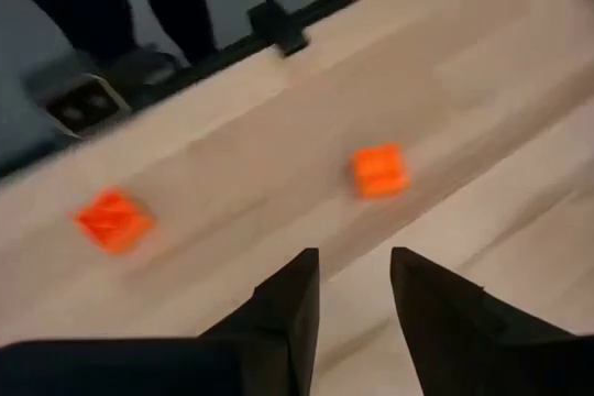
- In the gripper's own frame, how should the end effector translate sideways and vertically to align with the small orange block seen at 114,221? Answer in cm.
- 14.5 centimetres to the left and 3.8 centimetres down
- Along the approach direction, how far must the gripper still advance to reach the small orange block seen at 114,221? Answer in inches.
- 4.4 inches
